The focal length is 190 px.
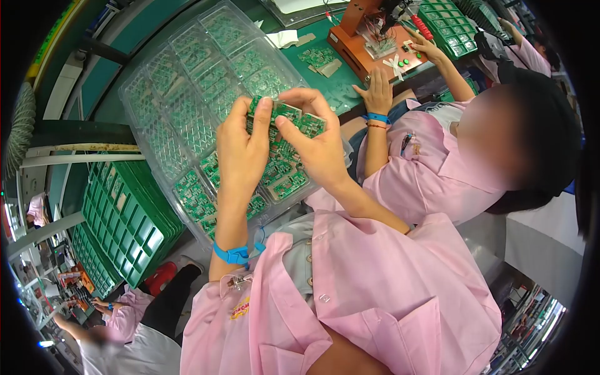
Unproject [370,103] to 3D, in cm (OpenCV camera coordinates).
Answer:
(20.3, -24.8, 45.8)

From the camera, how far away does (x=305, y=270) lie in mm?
223

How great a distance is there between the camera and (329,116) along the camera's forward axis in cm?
18.9

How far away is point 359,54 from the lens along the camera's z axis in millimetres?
400

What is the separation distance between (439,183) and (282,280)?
1.052 feet

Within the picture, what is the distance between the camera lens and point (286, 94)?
0.174 meters

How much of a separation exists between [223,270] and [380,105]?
521mm

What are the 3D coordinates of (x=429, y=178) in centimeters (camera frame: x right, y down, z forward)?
(25.7, -2.9, 30.8)

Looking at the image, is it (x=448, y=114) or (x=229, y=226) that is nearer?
(x=229, y=226)

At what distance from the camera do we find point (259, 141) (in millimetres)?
185

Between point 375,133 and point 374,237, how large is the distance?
38.1cm

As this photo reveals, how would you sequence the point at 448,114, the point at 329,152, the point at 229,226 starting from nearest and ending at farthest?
1. the point at 329,152
2. the point at 229,226
3. the point at 448,114

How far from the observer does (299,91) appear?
0.175m

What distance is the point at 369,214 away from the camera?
0.244 m

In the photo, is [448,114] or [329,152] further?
[448,114]

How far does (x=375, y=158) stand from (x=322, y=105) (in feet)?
1.215

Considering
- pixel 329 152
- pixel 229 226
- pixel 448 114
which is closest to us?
pixel 329 152

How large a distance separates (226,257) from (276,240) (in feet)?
0.279

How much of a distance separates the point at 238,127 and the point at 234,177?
5.2 cm

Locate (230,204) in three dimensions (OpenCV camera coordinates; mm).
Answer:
(-73, 12, 206)

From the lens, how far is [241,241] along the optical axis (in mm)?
248

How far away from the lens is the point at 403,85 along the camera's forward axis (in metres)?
1.105
